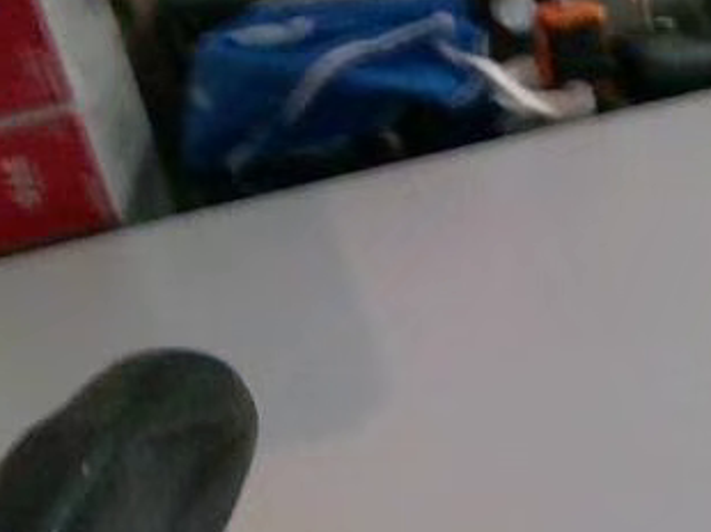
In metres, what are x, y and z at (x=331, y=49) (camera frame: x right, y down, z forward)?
(-0.019, -0.203, 0.893)

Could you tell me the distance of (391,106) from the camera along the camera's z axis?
0.91 meters

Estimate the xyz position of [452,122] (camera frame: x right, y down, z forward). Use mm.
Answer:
(99, -141, 925)

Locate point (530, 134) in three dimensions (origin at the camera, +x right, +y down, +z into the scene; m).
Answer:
(0.165, -0.122, 0.858)

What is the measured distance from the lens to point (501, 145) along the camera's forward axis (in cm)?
84.9

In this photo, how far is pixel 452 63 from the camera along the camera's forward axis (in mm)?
917

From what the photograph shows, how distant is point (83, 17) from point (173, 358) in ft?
3.09

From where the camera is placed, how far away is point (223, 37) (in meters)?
0.93

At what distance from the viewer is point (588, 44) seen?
0.94 meters

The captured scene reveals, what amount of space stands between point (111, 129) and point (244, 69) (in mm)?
149

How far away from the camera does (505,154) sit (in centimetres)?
82.0

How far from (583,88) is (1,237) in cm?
56.1

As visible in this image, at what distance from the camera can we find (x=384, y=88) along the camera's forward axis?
34.98 inches

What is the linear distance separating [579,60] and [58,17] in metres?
0.49

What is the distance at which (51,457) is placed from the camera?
0.07 m

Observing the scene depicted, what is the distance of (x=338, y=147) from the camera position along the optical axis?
948mm
